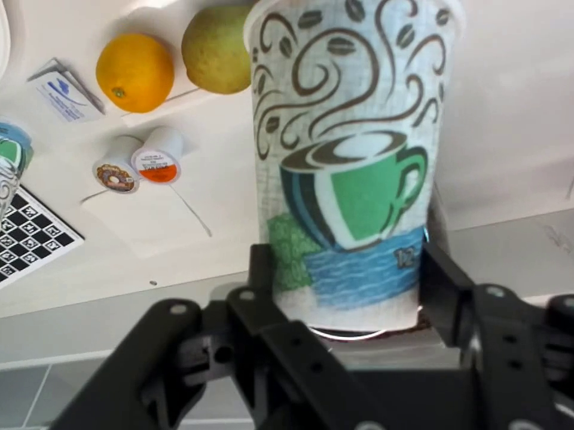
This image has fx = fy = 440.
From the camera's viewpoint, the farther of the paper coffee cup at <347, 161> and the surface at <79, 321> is the surface at <79, 321>.
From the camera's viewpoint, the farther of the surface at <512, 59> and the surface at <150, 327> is the surface at <512, 59>.
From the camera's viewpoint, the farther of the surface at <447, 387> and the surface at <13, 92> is the surface at <13, 92>.
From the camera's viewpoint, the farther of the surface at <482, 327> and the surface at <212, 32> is the surface at <212, 32>.
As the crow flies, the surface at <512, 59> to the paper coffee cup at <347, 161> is 12.9in.
